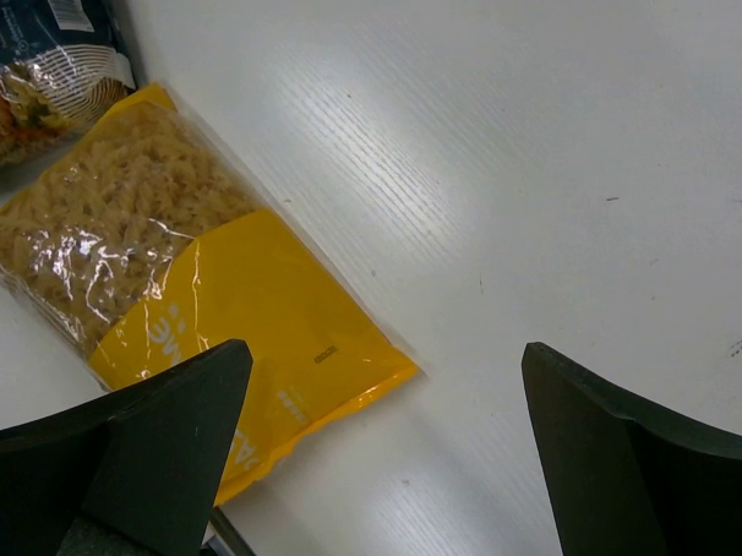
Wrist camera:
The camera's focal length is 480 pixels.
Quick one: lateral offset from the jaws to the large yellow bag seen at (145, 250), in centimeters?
My estimate is 15.4 cm left.
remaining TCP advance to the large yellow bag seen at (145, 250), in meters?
Approximately 0.126 m.
